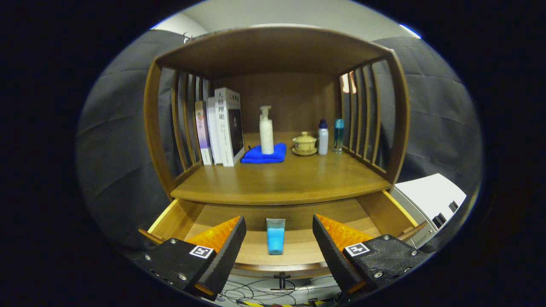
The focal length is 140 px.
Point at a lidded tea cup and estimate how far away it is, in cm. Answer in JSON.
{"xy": [304, 143], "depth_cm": 44.7}
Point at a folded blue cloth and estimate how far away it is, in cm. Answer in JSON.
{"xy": [265, 158], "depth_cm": 42.8}
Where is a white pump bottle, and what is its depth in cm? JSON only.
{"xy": [266, 130], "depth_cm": 44.0}
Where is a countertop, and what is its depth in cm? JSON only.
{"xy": [281, 181], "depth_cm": 31.1}
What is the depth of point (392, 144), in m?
0.24
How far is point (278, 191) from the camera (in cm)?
27.4
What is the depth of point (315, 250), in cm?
23.1
